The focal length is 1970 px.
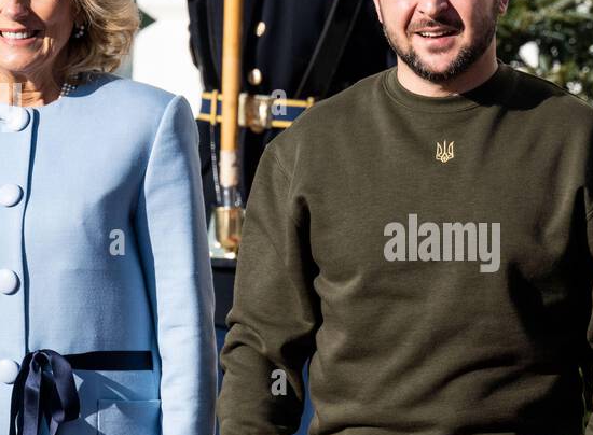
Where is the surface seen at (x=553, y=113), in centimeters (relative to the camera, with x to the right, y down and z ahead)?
(42, -17, 318)

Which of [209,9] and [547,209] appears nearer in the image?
[547,209]

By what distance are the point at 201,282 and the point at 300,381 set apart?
25 cm

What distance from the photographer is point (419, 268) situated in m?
3.12

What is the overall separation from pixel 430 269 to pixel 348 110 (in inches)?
13.4

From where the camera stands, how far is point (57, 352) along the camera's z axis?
3.24 meters

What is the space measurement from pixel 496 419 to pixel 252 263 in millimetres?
495

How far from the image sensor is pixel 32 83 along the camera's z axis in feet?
11.0

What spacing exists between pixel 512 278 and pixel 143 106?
69 cm

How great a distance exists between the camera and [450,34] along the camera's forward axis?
10.3 feet

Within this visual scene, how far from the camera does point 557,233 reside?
122 inches

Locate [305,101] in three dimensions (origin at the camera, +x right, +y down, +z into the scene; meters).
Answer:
(0.02, -0.26, 4.40)

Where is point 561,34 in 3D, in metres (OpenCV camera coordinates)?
(0.66, -0.46, 4.92)

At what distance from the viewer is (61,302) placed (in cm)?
324

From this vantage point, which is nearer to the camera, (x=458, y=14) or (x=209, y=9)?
(x=458, y=14)

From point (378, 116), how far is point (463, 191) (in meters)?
0.22

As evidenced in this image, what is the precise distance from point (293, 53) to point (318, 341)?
1.30 m

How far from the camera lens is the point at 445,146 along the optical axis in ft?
10.4

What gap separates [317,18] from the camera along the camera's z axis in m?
4.40

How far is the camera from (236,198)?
4.43 meters
